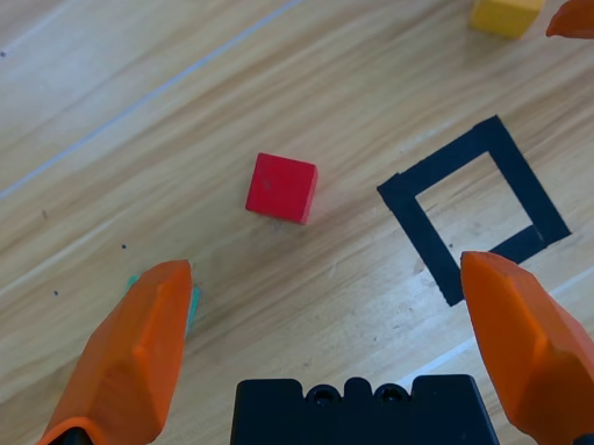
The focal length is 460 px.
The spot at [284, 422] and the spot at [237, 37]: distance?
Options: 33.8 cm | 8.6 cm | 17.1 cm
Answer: 33.8 cm
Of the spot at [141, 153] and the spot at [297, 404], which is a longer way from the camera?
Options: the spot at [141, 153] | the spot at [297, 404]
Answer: the spot at [141, 153]
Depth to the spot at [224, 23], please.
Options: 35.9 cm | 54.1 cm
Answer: 35.9 cm
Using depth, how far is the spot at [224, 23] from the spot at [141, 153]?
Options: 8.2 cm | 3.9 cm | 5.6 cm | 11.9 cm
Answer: 11.9 cm
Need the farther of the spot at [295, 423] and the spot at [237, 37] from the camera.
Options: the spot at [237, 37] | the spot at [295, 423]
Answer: the spot at [237, 37]
